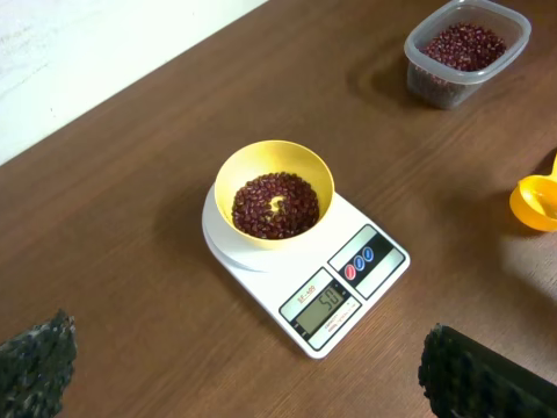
viewer distance to the scale at pixel <370, 261>: 408 mm
the bowl at pixel <226, 175> depth estimate: 396 mm
camera-to-scoop at pixel <548, 203> distance: 436 mm
the surface at <108, 175> depth (from camera): 495 mm
more distant: the surface at <389, 52> or the surface at <102, 343>: the surface at <389, 52>
the surface at <89, 343> camera depth: 385 mm
the surface at <13, 73> observed depth: 450 mm
the surface at <398, 323> depth value: 394 mm
